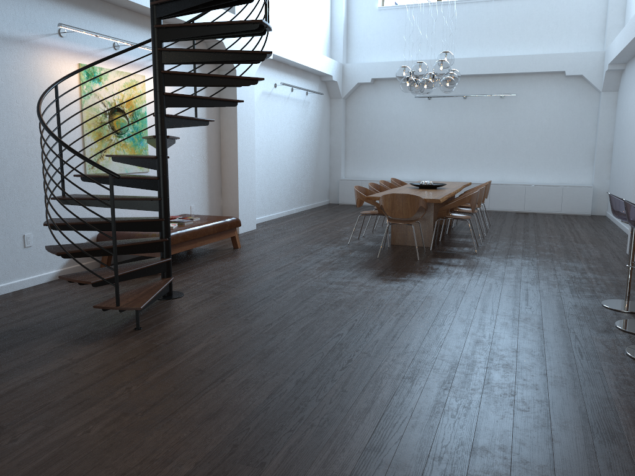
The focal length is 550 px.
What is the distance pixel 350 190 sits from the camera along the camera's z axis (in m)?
13.3

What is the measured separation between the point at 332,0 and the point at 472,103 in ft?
13.4

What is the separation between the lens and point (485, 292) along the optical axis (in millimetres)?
5378

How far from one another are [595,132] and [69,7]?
34.1 ft

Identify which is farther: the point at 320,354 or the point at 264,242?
the point at 264,242

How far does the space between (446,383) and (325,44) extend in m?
10.9

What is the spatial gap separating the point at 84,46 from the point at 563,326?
5503 millimetres

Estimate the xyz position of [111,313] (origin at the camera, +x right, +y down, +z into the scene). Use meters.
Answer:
(-1.72, 0.64, 4.61)

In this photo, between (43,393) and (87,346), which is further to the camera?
(87,346)

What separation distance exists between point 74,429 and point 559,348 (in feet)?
10.3

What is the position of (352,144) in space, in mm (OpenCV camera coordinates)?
(868, -2328, 13627)

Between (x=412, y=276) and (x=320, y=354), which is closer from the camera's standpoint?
(x=320, y=354)

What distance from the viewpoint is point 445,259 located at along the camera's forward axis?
695 centimetres

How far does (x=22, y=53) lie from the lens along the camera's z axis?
524 cm

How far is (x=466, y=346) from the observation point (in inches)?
154

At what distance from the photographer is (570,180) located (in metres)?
12.0

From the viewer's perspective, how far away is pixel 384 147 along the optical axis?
13.4 m

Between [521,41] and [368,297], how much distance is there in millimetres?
9200

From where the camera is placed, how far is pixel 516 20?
1191 cm

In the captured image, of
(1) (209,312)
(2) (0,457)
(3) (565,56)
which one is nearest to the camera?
(2) (0,457)

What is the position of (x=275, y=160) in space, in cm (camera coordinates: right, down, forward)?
(-82, -150, 1063)

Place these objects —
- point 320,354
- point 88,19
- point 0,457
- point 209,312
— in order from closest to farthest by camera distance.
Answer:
1. point 0,457
2. point 320,354
3. point 209,312
4. point 88,19

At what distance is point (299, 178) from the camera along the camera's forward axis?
465 inches
